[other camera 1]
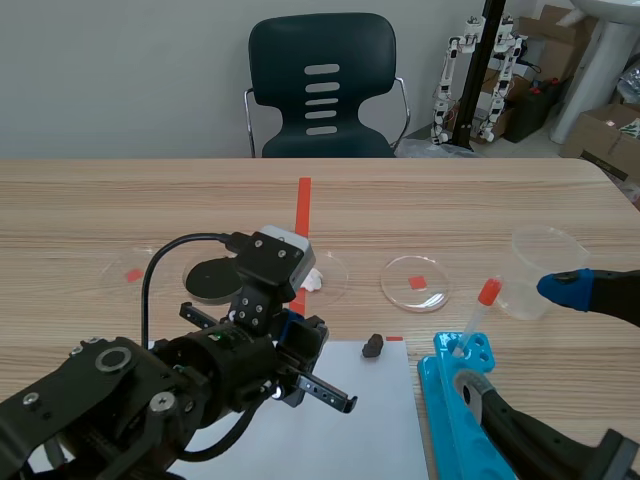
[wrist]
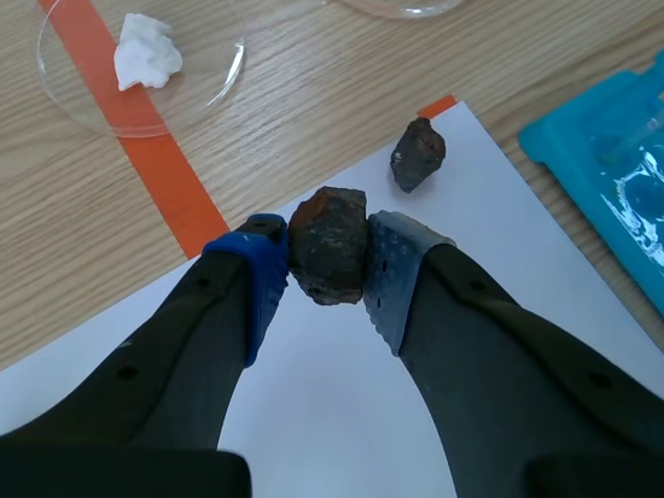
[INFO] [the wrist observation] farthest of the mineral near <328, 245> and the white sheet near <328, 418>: The white sheet
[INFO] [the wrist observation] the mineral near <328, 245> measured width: 2 cm
